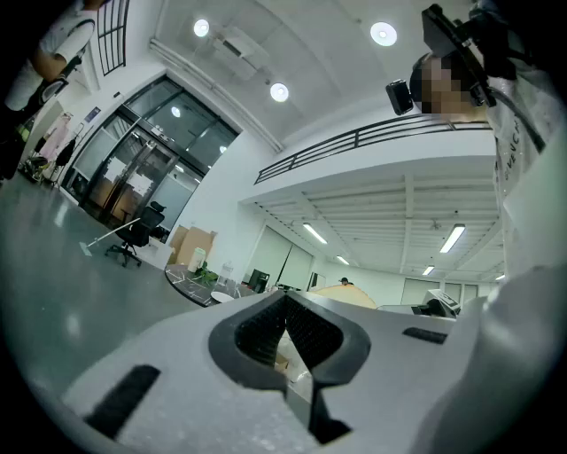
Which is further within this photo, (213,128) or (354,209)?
(213,128)

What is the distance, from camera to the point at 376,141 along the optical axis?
65.53 inches

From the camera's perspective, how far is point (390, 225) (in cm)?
252.6

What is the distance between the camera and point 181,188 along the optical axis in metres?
3.004

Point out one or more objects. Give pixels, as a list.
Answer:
- bread (345, 293)

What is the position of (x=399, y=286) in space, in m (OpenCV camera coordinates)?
(4.951, 2.624, 4.464)

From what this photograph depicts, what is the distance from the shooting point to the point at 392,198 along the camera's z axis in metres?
1.892

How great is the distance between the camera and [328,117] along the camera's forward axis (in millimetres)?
3099

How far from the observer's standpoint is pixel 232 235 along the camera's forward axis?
12.377ft

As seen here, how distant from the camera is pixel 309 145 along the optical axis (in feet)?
11.149

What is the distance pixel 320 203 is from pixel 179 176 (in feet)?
12.263

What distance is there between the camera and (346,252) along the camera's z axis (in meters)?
4.664

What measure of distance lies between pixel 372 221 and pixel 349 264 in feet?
12.485

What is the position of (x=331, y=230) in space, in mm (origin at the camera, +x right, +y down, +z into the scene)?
(1330, 106, 3664)

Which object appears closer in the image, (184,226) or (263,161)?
(184,226)

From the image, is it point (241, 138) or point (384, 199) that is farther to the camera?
point (241, 138)

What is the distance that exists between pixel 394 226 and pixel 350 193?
138.1 centimetres

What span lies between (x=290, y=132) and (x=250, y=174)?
6.655ft
